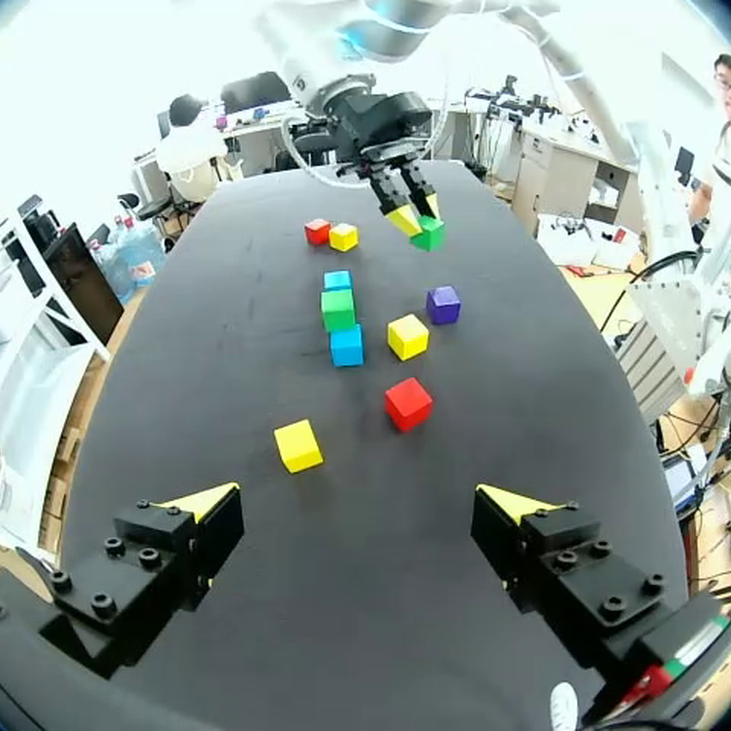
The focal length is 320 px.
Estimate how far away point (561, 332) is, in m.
0.345
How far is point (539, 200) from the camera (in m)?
1.593
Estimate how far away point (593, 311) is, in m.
1.420
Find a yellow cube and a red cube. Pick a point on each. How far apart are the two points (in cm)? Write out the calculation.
Yellow cube: pixel (299, 445), depth ~ 25.1 cm
Red cube: pixel (408, 401), depth ~ 26.9 cm
Offset across the image ~ 9.7 cm
Depth offset = 26.9 - 25.1 = 1.8 cm
Total distance = sqrt(offset across the image**2 + depth offset**2) = sqrt(9.7**2 + 1.8**2) = 9.9 cm
